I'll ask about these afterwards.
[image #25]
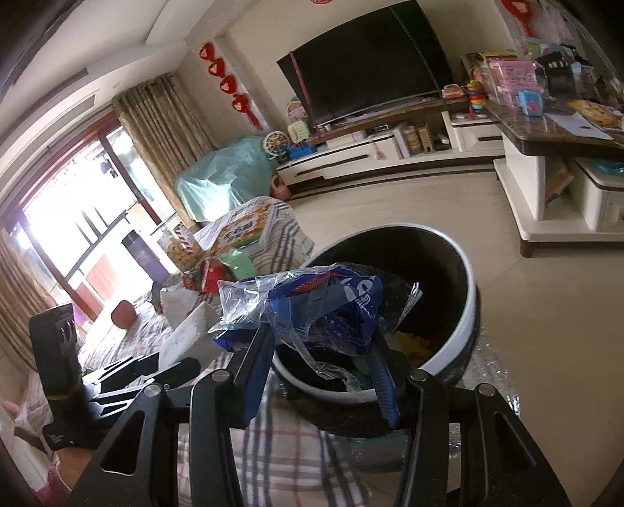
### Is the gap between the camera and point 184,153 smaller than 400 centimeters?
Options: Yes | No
Yes

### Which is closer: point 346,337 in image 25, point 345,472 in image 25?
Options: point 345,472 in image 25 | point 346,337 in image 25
point 346,337 in image 25

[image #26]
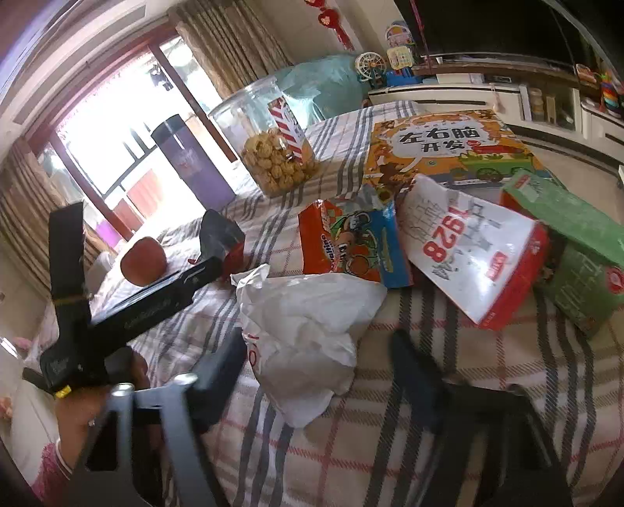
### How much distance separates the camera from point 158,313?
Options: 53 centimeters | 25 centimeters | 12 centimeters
12 centimeters

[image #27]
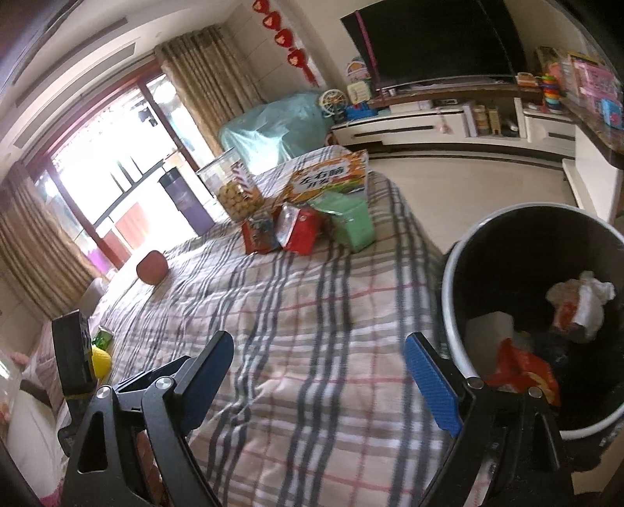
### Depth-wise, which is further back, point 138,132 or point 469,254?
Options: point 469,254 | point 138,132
point 138,132

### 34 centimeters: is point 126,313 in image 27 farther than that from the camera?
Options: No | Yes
Yes

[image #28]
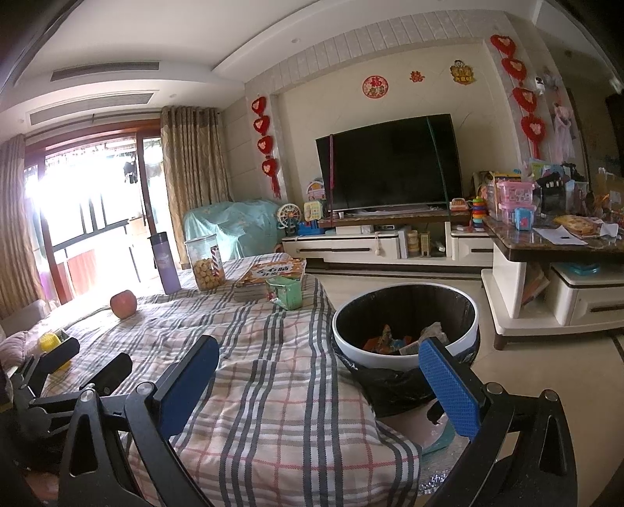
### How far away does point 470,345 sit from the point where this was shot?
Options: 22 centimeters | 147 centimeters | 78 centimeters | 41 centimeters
22 centimeters

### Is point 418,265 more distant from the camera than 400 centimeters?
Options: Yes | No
No

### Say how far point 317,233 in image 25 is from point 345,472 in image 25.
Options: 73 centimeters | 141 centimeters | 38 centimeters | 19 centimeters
141 centimeters

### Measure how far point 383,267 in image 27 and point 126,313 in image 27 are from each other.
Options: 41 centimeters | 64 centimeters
64 centimeters

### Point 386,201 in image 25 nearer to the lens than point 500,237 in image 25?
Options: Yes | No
No

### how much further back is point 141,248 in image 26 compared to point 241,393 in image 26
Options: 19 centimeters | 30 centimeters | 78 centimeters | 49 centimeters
19 centimeters

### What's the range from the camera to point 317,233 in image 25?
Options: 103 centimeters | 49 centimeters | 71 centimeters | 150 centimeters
150 centimeters

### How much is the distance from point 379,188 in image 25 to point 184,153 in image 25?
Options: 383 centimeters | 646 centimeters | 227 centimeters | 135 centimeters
227 centimeters

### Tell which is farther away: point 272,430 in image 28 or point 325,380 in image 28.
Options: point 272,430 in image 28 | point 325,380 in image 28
point 325,380 in image 28

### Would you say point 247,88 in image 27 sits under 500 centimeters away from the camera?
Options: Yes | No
Yes

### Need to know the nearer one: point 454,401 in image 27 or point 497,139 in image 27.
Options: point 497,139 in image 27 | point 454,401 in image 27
point 454,401 in image 27

